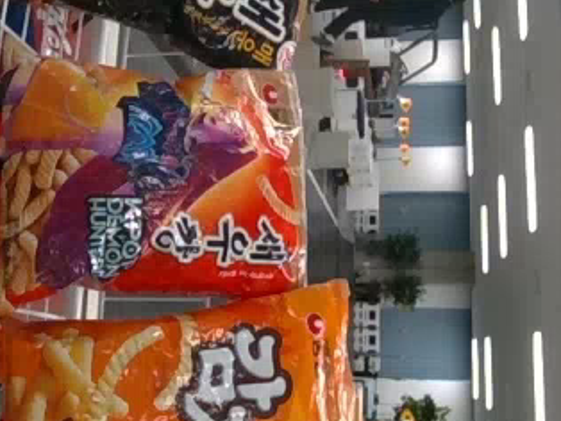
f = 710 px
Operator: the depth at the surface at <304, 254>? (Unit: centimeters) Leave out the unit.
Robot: 46.3
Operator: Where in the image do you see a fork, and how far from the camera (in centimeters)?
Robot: Not in frame
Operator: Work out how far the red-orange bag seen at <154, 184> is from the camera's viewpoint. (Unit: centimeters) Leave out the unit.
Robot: 41.4
